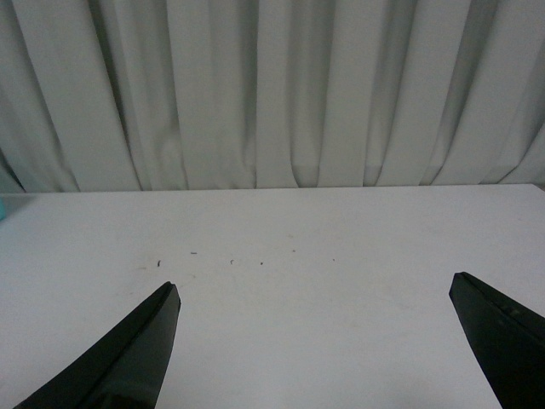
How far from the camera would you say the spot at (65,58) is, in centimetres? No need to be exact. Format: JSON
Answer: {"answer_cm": 51}
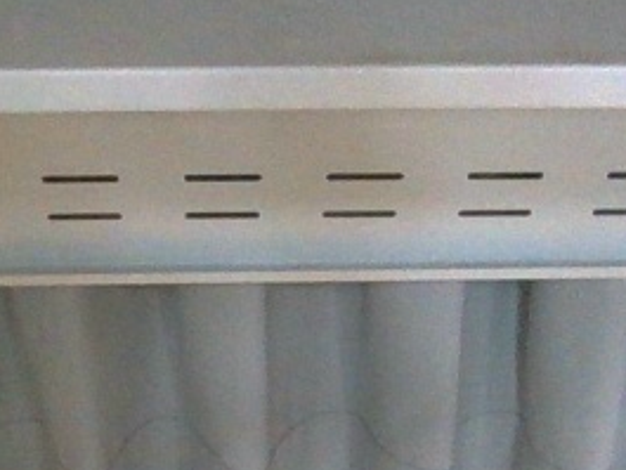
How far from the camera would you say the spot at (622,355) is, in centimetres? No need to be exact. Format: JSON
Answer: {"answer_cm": 70}
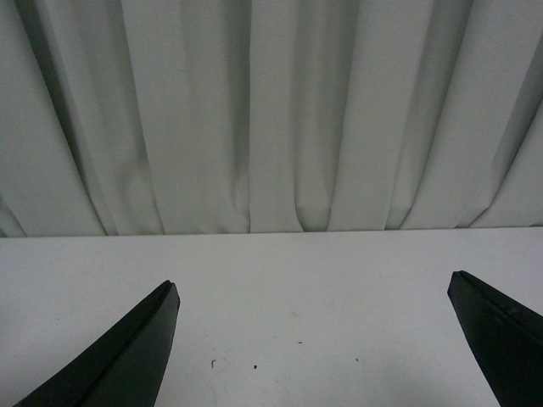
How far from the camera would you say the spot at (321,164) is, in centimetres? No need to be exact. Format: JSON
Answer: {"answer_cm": 50}
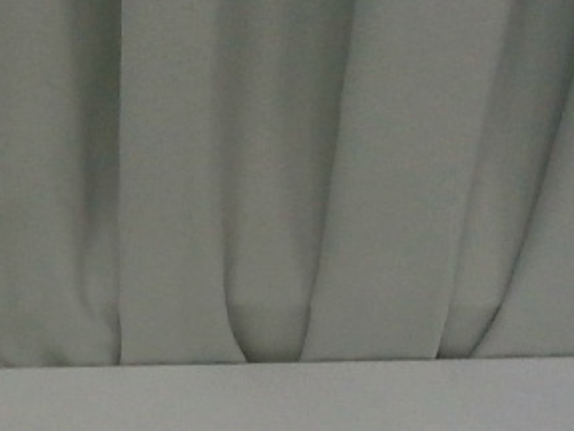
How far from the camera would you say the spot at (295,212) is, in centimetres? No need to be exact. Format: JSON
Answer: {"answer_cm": 51}
